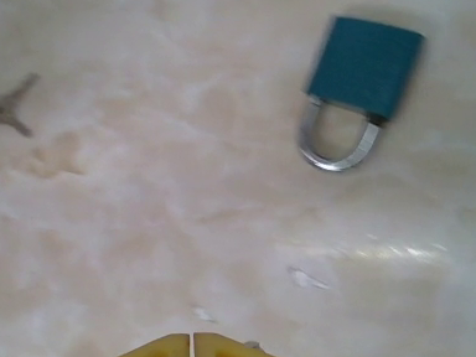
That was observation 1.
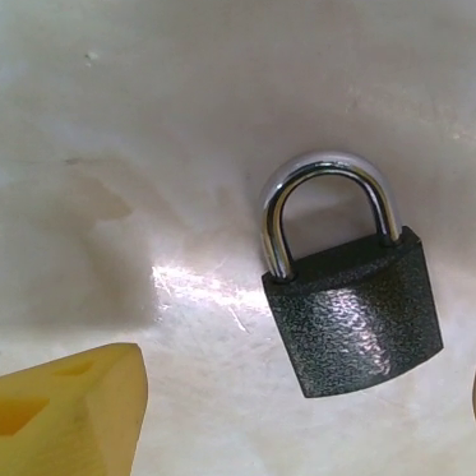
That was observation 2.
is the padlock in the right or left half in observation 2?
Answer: right
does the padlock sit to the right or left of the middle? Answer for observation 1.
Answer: right
